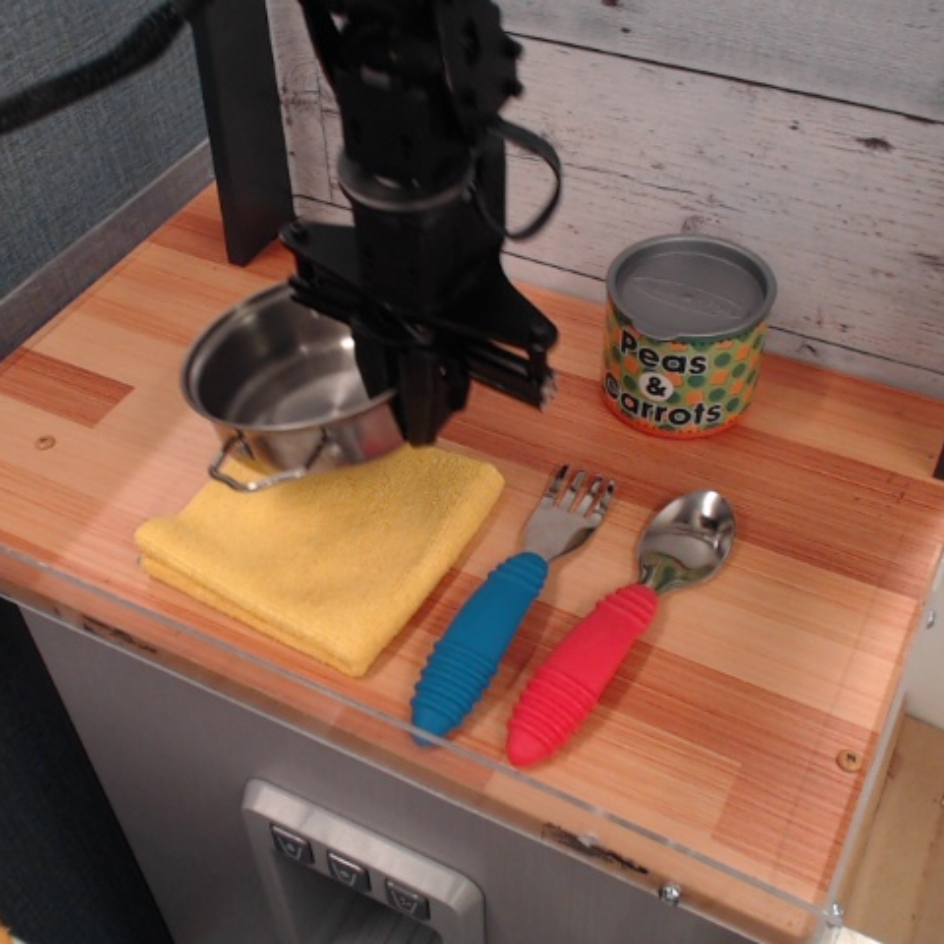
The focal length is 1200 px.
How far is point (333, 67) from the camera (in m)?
0.33
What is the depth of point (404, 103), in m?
0.32
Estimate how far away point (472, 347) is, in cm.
38.7
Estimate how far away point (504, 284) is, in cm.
37.9
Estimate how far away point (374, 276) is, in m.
0.37
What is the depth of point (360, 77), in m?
0.32
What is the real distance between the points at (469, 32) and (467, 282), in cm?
9.3
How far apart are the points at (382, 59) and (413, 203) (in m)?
0.04
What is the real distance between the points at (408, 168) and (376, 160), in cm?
1.0
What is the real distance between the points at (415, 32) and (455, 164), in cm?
3.7
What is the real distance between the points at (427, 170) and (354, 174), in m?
0.03
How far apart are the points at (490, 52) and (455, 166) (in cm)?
3.6
